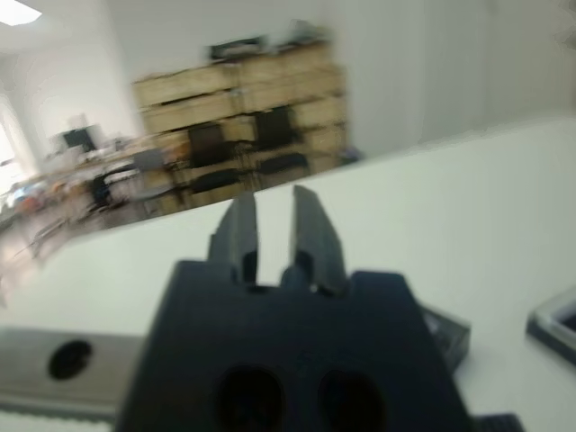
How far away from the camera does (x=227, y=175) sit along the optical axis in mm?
2571

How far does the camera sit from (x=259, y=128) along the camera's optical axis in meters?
2.602

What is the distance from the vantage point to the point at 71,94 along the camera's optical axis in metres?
2.985

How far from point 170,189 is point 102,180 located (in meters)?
1.304

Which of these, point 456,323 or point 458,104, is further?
point 458,104

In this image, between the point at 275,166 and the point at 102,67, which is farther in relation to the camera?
the point at 102,67

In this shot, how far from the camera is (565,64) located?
143.0 cm

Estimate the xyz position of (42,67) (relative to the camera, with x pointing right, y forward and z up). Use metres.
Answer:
(-2.549, 2.877, 1.673)

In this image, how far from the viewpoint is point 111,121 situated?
10.191ft

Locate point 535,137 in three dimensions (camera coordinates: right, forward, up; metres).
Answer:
(0.634, 0.624, 0.193)

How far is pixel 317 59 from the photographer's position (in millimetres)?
2594

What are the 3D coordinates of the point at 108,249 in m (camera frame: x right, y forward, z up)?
(-0.346, 0.561, -0.068)

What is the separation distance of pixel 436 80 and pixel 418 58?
23.5 centimetres

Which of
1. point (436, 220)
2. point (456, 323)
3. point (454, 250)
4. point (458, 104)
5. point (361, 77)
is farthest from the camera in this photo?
point (361, 77)

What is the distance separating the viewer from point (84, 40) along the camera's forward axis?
283.8 cm

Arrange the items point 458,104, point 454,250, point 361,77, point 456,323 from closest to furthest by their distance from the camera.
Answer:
point 456,323, point 454,250, point 458,104, point 361,77

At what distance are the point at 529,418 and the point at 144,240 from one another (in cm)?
59.5

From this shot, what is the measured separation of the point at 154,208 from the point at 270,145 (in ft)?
4.236

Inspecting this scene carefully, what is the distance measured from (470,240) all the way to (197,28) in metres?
3.123

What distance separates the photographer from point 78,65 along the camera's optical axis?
2907mm

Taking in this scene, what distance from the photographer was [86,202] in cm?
313.6

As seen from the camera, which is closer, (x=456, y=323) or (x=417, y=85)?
(x=456, y=323)

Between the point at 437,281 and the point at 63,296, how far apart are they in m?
0.533
